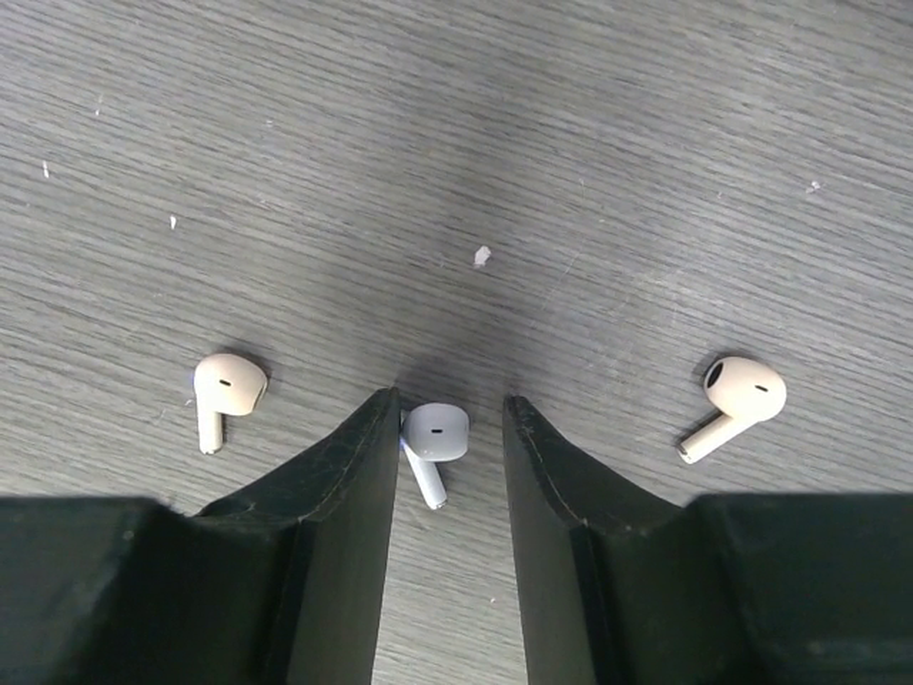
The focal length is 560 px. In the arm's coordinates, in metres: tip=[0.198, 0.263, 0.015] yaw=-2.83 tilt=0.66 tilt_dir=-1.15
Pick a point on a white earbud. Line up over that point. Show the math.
White earbud: at (435, 428)
Spot straight below the gripper: (448, 409)
Gap right in the image ≈ -0.003 m
Gap up in the image ≈ -0.003 m
Image right, in the arm's axes = (cos(yaw), sin(yaw)) = (cos(-2.83), sin(-2.83)) = (-0.952, -0.307)
Image up, in the arm's axes = (-sin(yaw), cos(yaw)) = (0.307, -0.952)
Move = gap right * image right + gap up * image up = -0.003 * (-0.952, -0.307) + (-0.003) * (0.307, -0.952) = (0.002, 0.004) m
New position = tip + move = (0.198, 0.263) + (0.002, 0.004) = (0.200, 0.267) m
Length of the move = sqrt(0.002^2 + 0.004^2) = 0.004 m
Already lined up (within 0.02 m)? 0.004 < 0.02, so yes
